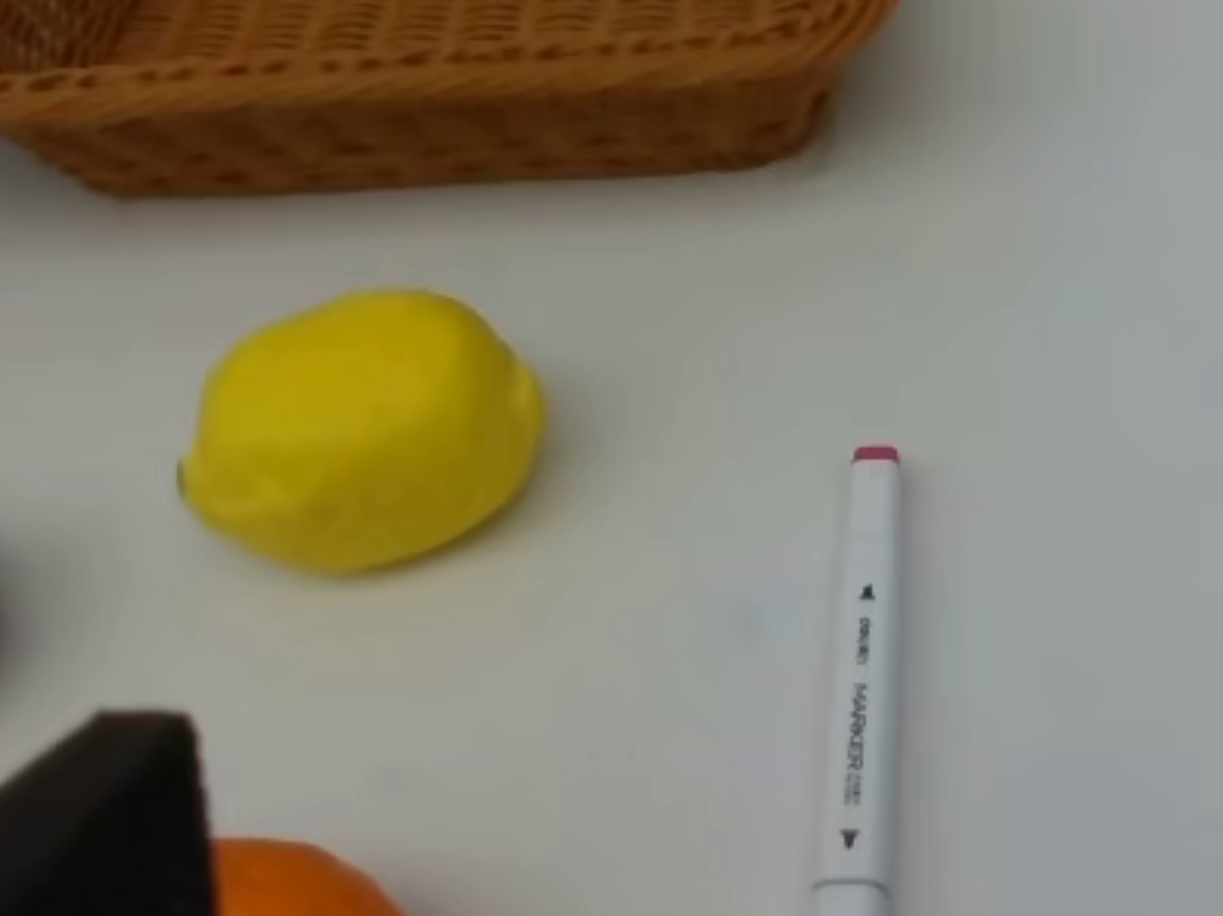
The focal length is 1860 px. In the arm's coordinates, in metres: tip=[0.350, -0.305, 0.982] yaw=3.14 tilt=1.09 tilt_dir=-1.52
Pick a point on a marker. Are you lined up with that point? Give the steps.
Marker: pixel (858, 728)
Where the gripper would land if lowered straight down: below the image
Gap right in the image ≈ -0.020 m
Gap up in the image ≈ 0.143 m
Image right, in the arm's axes = (cos(yaw), sin(yaw)) = (cos(3.14), sin(3.14)) = (-1.000, 0.002)
Image up, in the arm's axes = (-sin(yaw), cos(yaw)) = (-0.002, -1.000)
Move = gap right × image right + gap up × image up = -0.020 × (-1.000, 0.002) + 0.143 × (-0.002, -1.000) = (0.020, -0.143) m
New position = tip + move = (0.350, -0.305) + (0.020, -0.143) = (0.370, -0.448) m
Distance to move = √(0.020² + (-0.143)²) = 0.144 m
Lined up (within 0.02 m)? 0.144 ≥ 0.02, so no
